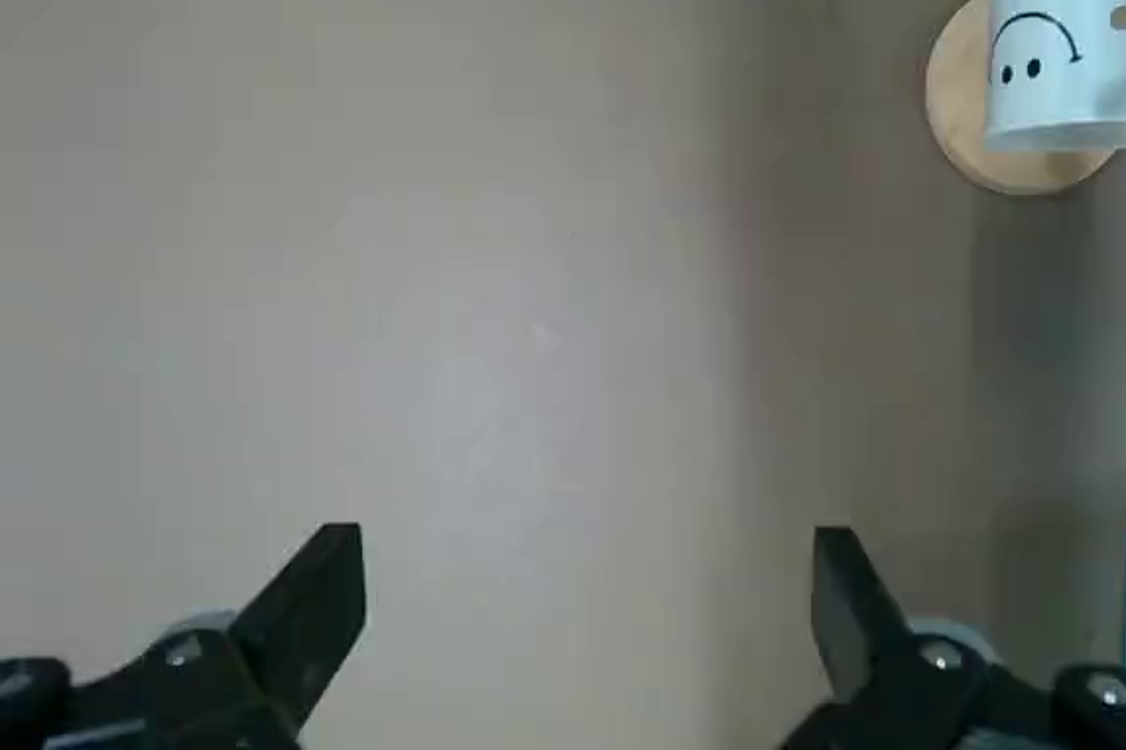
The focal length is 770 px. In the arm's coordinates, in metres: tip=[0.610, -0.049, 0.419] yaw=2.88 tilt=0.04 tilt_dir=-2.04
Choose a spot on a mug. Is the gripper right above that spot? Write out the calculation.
Mug: at (1077, 81)
Spot straight below the gripper: (627, 306)
Gap right in the image ~ 0.215 m
Gap up in the image ~ 0.129 m
Image right, in the arm's axes = (cos(yaw), sin(yaw)) = (cos(2.88), sin(2.88)) = (-0.966, 0.259)
Image up, in the arm's axes = (-sin(yaw), cos(yaw)) = (-0.259, -0.966)
Move = gap right * image right + gap up * image up = 0.215 * (-0.966, 0.259) + 0.129 * (-0.259, -0.966) = (-0.241, -0.069) m
Goal = tip + move = (0.610, -0.049) + (-0.241, -0.069) = (0.369, -0.118) m
Distance to move = sqrt((-0.241)**2 + (-0.069)**2) = 0.251 m
Lined up (within 0.02 m)? 0.251 >= 0.02, so no
